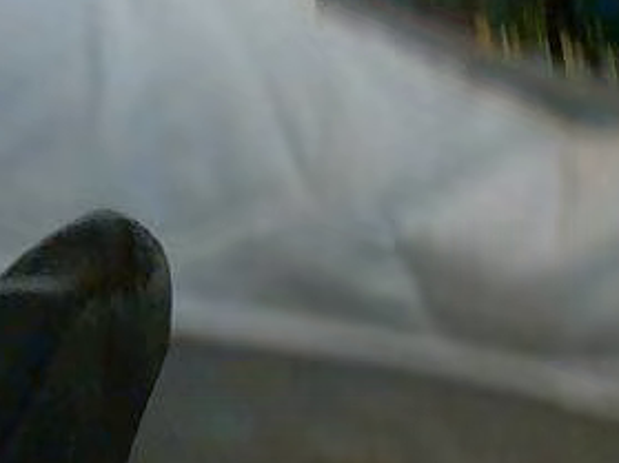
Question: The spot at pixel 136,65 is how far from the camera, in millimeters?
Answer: Roughly 324 mm.

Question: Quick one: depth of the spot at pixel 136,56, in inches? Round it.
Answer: The spot at pixel 136,56 sits about 13 in away.

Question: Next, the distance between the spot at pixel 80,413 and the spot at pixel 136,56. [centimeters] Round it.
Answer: That's roughly 26 cm.

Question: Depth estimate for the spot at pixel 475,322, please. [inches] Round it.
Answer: I'd estimate 14 in.

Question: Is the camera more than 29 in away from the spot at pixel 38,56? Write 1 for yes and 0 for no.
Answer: 0

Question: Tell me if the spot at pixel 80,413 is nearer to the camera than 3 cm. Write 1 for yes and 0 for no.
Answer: 0

